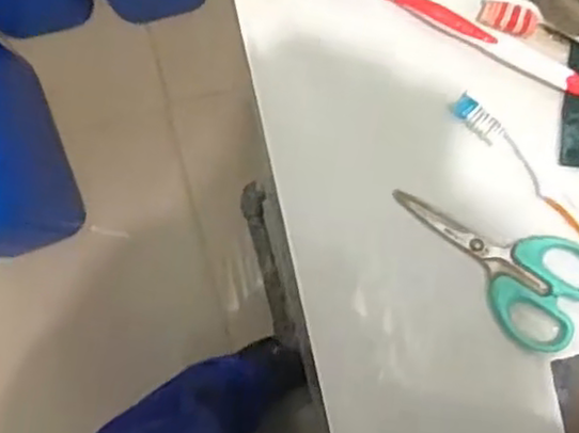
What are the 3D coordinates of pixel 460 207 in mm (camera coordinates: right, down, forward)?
(96, -5, 408)

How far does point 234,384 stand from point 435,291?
2.311 feet

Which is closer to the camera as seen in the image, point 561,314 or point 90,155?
point 561,314

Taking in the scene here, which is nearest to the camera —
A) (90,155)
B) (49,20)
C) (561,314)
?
(561,314)

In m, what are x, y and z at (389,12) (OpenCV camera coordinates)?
(0.056, -0.114, 0.416)

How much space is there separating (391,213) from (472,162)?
2.10 inches

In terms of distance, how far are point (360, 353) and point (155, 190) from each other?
1.232 metres

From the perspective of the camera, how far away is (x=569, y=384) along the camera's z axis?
0.802m

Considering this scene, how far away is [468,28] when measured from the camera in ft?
1.344

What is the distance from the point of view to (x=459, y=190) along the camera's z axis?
409 millimetres

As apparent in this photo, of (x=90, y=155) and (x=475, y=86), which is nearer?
(x=475, y=86)

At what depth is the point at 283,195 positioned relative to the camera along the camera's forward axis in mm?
414

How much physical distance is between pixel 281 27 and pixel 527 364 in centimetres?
23.3

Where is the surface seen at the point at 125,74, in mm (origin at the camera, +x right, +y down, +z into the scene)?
(-333, -291, 1556)

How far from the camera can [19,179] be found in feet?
3.465

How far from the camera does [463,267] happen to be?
40.8 centimetres

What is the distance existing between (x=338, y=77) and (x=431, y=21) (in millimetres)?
60

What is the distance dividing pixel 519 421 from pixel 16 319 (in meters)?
1.063

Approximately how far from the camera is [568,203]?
0.407 m

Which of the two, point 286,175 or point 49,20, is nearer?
point 286,175

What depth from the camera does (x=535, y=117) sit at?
1.351 ft

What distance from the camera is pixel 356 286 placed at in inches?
16.25

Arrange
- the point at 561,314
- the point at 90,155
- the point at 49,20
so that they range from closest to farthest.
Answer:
the point at 561,314, the point at 49,20, the point at 90,155
